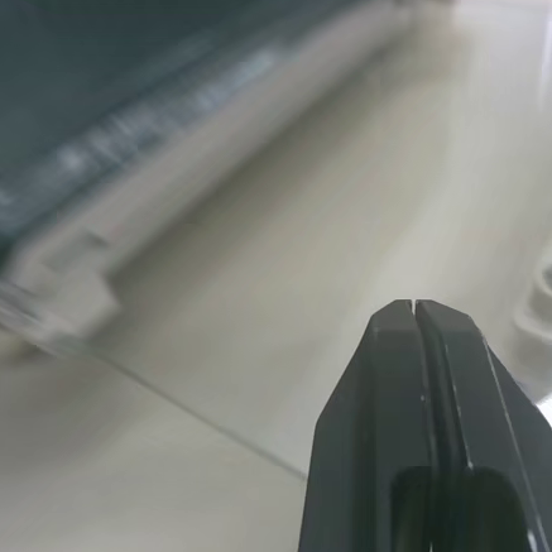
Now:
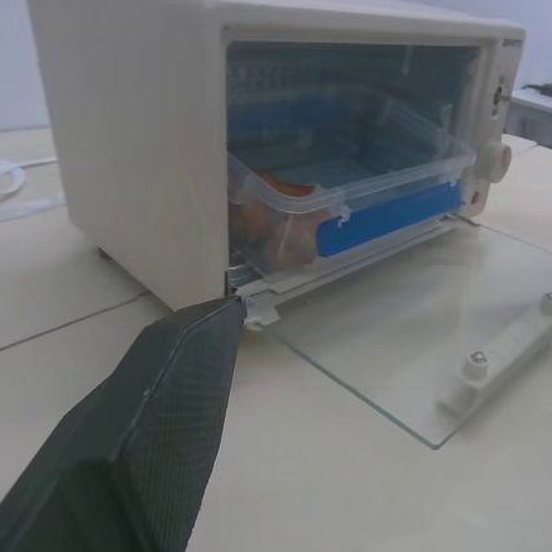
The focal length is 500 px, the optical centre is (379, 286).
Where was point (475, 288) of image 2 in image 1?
[473, 114]
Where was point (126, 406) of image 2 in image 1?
on the gripper
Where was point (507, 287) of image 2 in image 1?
[524, 96]
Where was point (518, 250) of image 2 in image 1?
[521, 27]
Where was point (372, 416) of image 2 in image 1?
hidden
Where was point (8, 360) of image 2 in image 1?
out of view
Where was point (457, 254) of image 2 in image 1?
[428, 61]
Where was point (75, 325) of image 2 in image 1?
out of view
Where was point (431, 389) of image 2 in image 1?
hidden
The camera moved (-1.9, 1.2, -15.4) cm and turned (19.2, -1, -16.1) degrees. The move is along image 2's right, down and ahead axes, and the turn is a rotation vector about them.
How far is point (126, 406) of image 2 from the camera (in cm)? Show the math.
In image 1: it moves with the camera, so can't triangulate
Depth ≈ 6.1 cm
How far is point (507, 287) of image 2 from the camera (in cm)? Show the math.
In image 1: (524, 96)
Lens distortion: small
Corrected for the turn = (524, 96) rotated by (-19.2, 1, 16.1) degrees = (548, 315)
Parallax in x = 548 − 507 = 41 px
Pixels from centre = 548 − 379 = 169 px
Depth = (focal length × move right − pixels from centre × move ahead) ÷ parallax = (500 × (-1.9) − 169 × (-15.4)) ÷ 41 = (-950 − (-2602.6)) ÷ 41 = 1652.6 ÷ 41 = 40.3 cm
